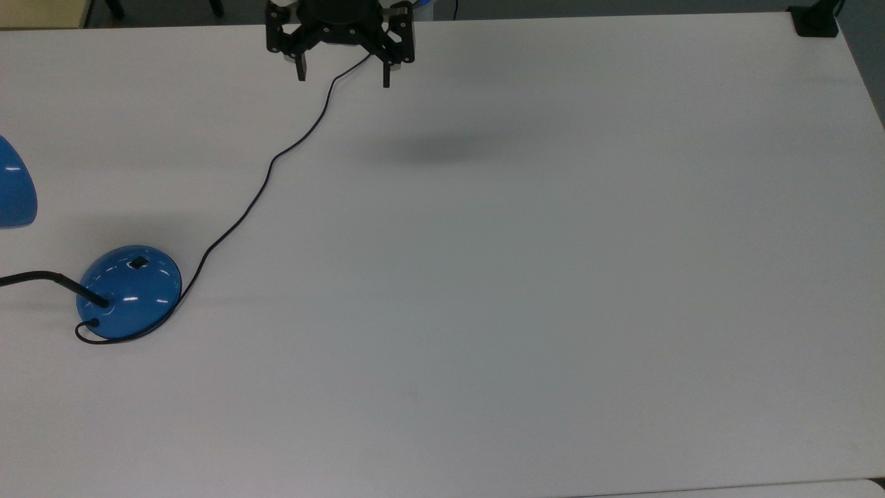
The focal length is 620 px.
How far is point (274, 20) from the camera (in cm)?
59.7
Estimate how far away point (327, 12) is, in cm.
55.6
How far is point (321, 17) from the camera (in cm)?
56.5
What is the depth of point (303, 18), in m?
0.60
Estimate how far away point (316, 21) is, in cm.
60.1
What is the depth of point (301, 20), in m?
0.60
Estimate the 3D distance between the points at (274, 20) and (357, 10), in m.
0.09
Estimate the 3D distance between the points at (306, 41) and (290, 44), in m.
0.03
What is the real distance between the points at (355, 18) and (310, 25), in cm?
6.3
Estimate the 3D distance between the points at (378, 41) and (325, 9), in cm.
8.5
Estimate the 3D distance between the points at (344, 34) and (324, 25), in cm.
2.5
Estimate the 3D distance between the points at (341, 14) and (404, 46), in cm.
8.8
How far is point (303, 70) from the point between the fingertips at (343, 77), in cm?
4.4
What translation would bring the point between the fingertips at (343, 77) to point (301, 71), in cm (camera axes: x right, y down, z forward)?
-4.3, 0.0, -2.3
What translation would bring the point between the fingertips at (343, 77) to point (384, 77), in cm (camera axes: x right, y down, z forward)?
4.7, 0.5, -1.5
